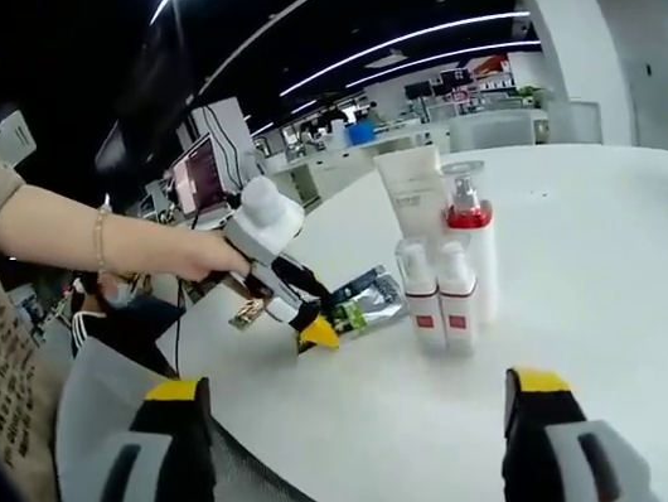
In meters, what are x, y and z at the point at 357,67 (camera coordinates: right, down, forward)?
(0.385, -3.720, 4.424)

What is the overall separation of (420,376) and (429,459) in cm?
8.7

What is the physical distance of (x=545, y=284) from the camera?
240 millimetres

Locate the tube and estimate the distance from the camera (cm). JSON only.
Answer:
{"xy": [412, 203], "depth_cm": 22.8}

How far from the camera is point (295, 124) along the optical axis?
16.579 feet

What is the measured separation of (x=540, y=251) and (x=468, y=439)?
27.8 centimetres

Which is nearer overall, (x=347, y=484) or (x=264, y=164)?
(x=347, y=484)

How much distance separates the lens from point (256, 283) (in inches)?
10.67

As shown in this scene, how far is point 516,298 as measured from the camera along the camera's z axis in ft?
0.810

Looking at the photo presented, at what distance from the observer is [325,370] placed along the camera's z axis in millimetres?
276

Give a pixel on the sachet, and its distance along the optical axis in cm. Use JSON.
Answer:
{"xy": [366, 307], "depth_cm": 34.2}

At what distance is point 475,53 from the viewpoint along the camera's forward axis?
143.14 inches

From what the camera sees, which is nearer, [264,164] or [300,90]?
[264,164]

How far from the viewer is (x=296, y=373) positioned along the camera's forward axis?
285mm

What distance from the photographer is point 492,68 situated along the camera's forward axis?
11.988 ft

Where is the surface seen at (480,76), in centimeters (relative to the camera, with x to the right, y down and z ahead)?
(282.6, -355.5, 384.4)

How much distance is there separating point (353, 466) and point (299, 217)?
0.797 ft

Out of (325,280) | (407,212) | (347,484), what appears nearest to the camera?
(347,484)

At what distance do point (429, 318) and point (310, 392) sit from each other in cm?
14.9
